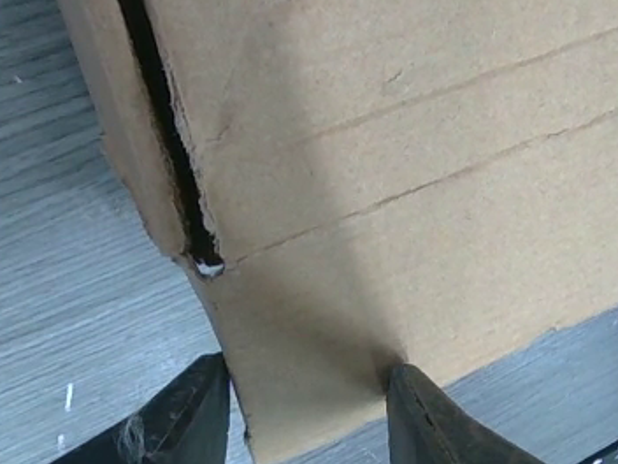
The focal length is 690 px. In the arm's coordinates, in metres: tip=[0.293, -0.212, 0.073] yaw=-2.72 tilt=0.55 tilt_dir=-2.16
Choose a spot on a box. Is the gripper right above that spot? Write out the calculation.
Box: at (429, 109)
Spot straight below the gripper: (301, 362)
Offset right in the image ~ 0.019 m
Offset up in the image ~ 0.057 m
Image right, in the arm's axes = (cos(yaw), sin(yaw)) = (cos(-2.72), sin(-2.72)) = (-0.912, -0.409)
Image up, in the arm's axes = (-sin(yaw), cos(yaw)) = (0.409, -0.912)
Move = offset right * image right + offset up * image up = 0.019 * (-0.912, -0.409) + 0.057 * (0.409, -0.912) = (0.006, -0.060) m
Target = tip + move = (0.293, -0.212) + (0.006, -0.060) = (0.299, -0.272) m
Distance to move = sqrt(0.006**2 + (-0.060)**2) = 0.060 m
Lined up (within 0.02 m)? 0.060 >= 0.02, so no
